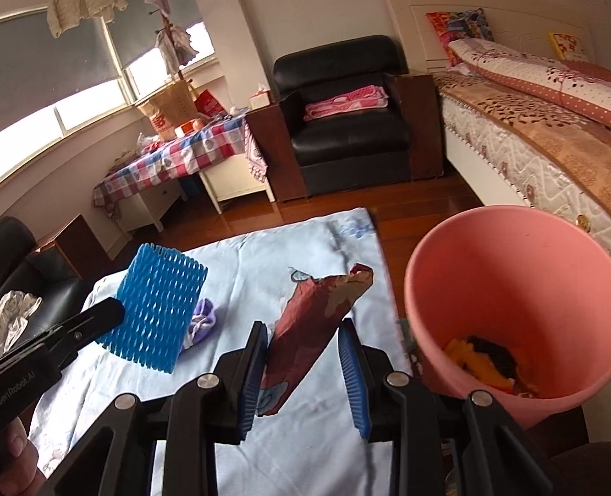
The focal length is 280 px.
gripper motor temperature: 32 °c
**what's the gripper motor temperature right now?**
32 °c

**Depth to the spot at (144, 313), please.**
around 6.4 inches

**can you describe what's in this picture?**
gripper jaws are around a reddish wrapper above a table with a light blue cloth, with a blue mesh sleeve on the left, a pink bin on the right, and a bed and black armchair behind.

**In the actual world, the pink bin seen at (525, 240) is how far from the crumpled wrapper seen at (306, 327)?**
around 11.4 inches

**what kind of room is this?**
it looks like a bedroom with a bed, a black armchair and a dark wood floor.

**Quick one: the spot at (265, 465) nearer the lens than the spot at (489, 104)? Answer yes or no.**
yes

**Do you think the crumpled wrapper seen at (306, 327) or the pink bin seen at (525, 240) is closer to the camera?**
the crumpled wrapper

